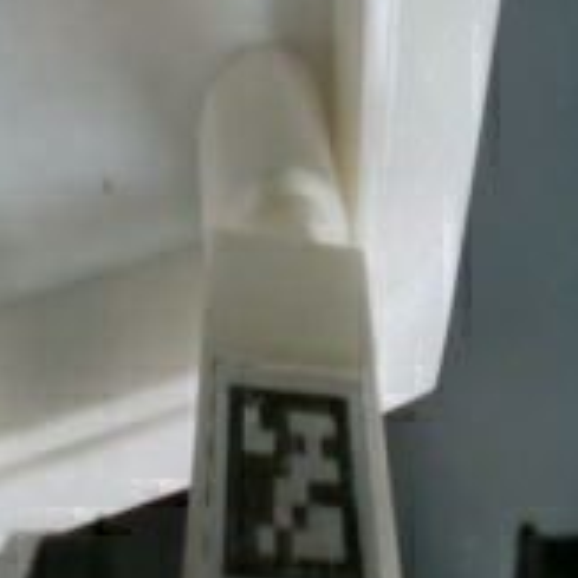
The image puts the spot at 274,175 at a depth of 12.5 cm.
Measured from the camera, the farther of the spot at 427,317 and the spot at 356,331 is the spot at 427,317.
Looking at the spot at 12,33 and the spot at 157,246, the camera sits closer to the spot at 12,33.
